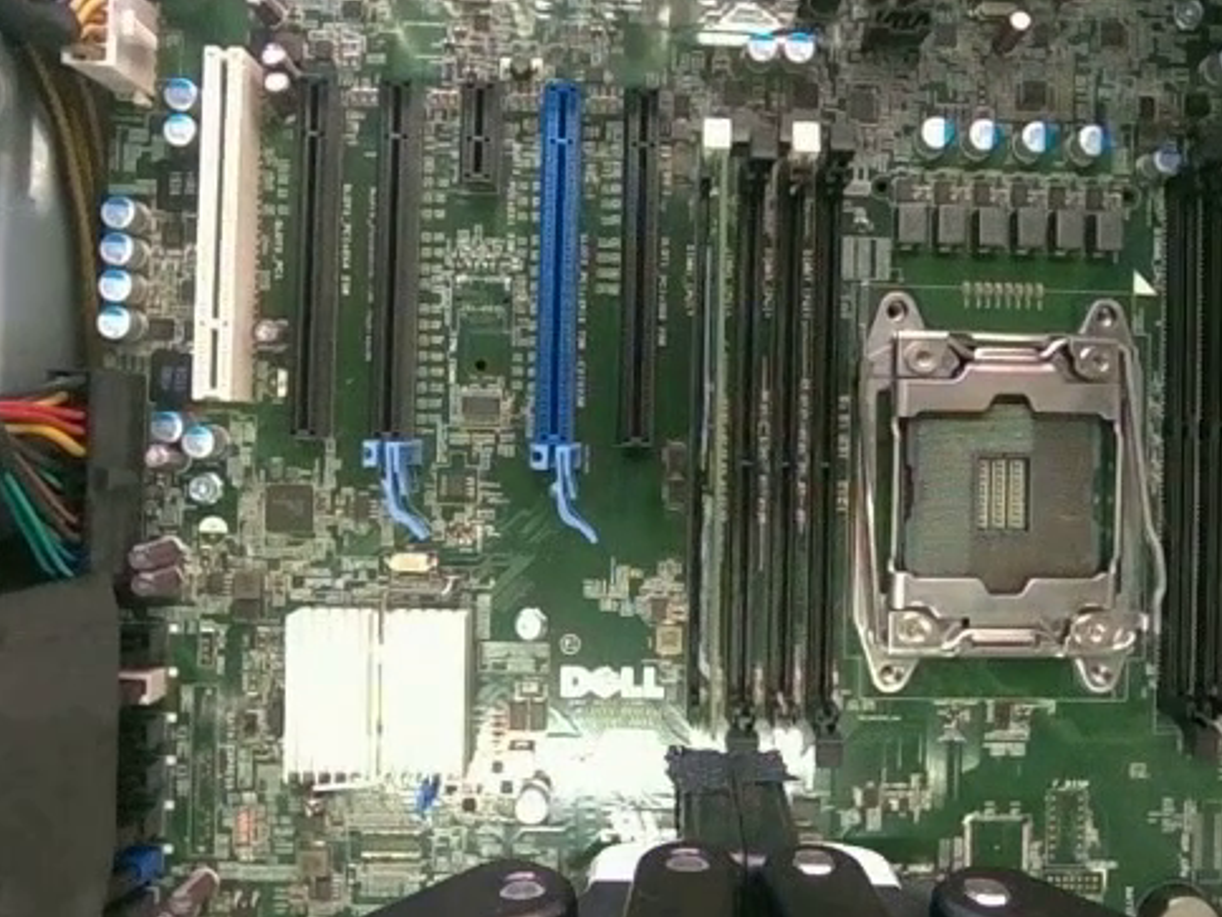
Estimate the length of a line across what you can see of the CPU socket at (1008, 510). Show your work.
True size ≈ 8.3 cm
Opposite edges: (1008, 337), (1008, 658)
Apparent size = 658 - 337 = 321 px
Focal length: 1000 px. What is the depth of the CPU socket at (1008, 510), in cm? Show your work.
Depth = focal length * true size / apparent size = 1000 * 8.3 / 321 = 25.9 cm
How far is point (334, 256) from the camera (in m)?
0.251
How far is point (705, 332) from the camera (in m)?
0.255
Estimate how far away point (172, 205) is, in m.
0.251
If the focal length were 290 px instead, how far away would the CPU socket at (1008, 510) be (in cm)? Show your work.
Depth = focal length * true size / apparent size = 290 * 8.3 / 321 = 7.5 cm
